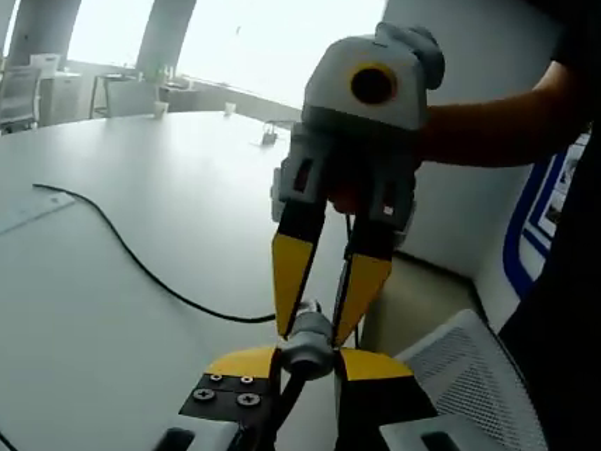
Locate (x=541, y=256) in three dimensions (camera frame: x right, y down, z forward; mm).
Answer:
(1513, 210, 1416)

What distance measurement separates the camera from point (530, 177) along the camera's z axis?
62.70 inches

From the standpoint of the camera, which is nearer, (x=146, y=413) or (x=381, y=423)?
(x=381, y=423)

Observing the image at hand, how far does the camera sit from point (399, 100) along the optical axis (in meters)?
0.154

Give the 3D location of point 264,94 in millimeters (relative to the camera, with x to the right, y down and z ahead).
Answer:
(-332, -1190, 2521)

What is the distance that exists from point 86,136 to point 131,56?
3.004 meters

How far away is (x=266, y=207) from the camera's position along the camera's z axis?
73.3 cm

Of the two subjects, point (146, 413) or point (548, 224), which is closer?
point (146, 413)

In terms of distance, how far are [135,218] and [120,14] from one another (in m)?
4.086

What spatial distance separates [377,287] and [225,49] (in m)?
3.037

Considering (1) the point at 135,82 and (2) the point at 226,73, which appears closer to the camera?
(1) the point at 135,82

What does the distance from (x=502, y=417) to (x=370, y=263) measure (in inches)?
7.52

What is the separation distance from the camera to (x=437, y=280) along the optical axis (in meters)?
2.461

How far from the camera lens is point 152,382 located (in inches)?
9.82

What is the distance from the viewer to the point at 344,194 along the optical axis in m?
0.205

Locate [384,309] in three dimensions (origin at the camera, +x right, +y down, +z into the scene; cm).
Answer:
(56.2, 57.3, 190.2)

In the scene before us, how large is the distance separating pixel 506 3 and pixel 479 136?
2594mm

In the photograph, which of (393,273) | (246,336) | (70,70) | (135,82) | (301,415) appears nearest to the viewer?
(301,415)

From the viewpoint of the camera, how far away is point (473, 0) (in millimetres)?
1586

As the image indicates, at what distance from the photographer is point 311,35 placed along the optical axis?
2.219m

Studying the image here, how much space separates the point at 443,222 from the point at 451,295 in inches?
25.10

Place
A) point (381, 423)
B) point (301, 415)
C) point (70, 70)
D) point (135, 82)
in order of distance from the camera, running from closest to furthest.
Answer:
point (381, 423), point (301, 415), point (135, 82), point (70, 70)

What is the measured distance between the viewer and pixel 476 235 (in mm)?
2235
